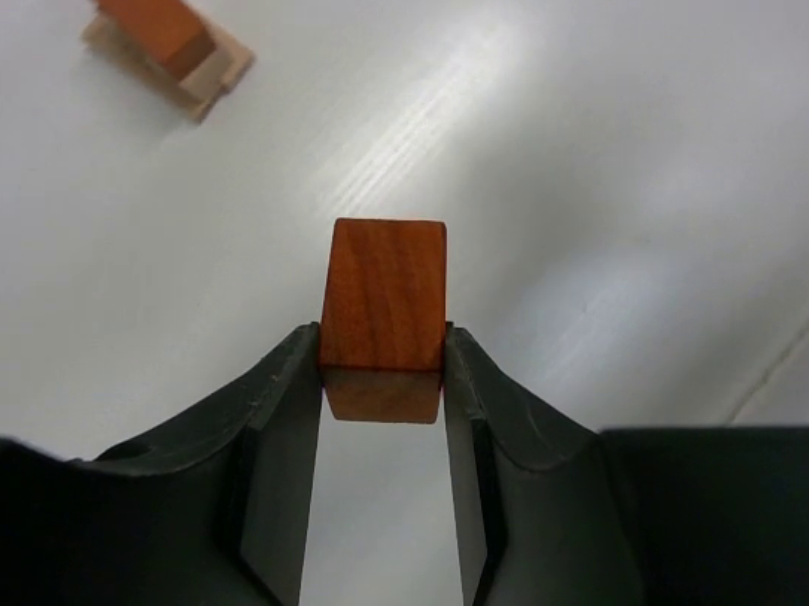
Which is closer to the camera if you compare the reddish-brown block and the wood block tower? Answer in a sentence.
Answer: From the camera's viewpoint, the closer of the reddish-brown block and the wood block tower is the reddish-brown block.
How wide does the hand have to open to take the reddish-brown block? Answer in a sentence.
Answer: The width of the reddish-brown block is 2.8 centimetres.
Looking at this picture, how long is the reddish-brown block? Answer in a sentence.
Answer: In the real world, the longest dimension of the reddish-brown block is about 5.4 centimetres.
